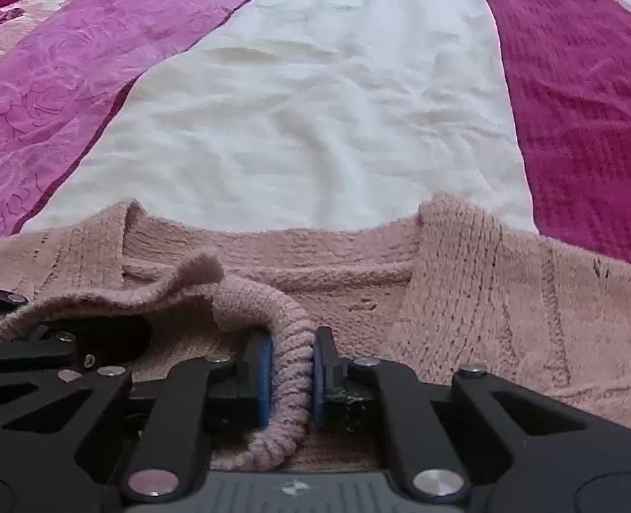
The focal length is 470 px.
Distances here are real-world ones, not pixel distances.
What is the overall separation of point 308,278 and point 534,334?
8.7 centimetres

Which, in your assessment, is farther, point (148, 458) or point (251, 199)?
point (251, 199)

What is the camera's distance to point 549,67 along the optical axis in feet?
0.992

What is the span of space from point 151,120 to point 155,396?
278 mm

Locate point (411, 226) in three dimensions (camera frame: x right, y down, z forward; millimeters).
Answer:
(41, -12, 201)

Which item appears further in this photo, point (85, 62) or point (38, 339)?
point (85, 62)

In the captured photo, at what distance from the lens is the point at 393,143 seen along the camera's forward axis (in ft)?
0.850

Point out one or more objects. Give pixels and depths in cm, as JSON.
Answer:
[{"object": "sweater", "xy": [557, 311], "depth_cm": 15.9}]

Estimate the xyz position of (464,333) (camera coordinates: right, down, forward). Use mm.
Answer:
(51, 27, 159)

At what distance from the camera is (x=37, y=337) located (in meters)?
0.132

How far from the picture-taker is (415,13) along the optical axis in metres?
0.420

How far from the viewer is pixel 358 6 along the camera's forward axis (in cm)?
46.0

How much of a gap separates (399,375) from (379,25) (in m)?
0.389

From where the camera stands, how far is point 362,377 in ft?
0.340

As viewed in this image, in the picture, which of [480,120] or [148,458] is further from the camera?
[480,120]

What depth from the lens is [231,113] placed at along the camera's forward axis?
309mm

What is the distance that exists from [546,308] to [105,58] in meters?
0.492

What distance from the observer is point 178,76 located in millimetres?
359
